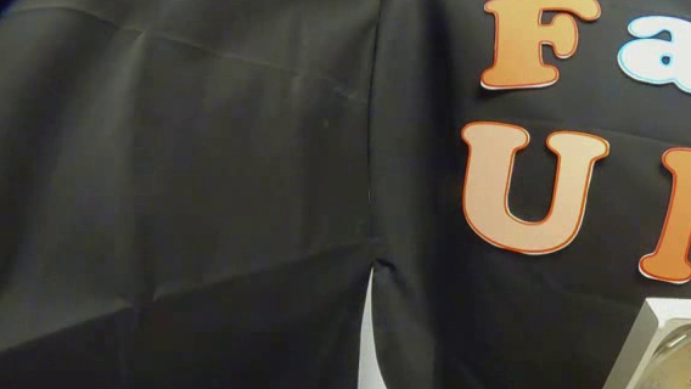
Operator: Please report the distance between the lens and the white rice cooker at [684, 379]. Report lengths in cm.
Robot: 25.6 centimetres.
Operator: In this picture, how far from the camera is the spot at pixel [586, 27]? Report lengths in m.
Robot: Approximately 0.674 metres.
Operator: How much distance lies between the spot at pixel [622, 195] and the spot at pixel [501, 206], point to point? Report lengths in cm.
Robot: My estimate is 25.9 centimetres.
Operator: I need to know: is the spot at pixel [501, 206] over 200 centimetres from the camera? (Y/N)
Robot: N
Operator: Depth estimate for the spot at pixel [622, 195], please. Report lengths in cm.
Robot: It's 60.9 centimetres away.
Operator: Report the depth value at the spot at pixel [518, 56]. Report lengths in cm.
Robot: The depth is 76.6 centimetres.
